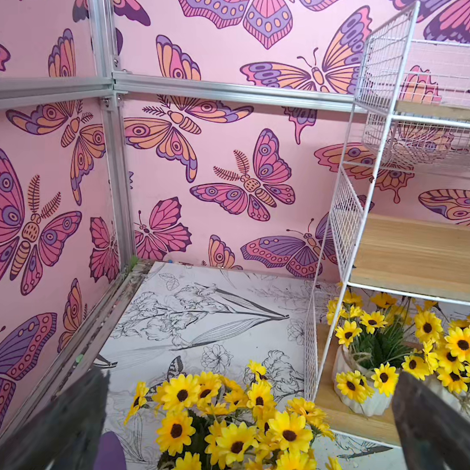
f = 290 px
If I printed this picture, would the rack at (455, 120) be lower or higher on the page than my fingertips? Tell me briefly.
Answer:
In the picture, the rack at (455, 120) appears higher than the fingertips.
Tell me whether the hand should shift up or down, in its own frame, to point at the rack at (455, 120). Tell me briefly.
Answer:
It's up in the gripper's frame.
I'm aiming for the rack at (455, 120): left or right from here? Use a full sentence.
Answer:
Relative to the end effector, the rack at (455, 120) falls on the right.
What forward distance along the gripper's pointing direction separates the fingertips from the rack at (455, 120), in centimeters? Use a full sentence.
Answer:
The rack at (455, 120) lies ahead of the gripper tips, along the gripper axis, by 19.0 centimeters.
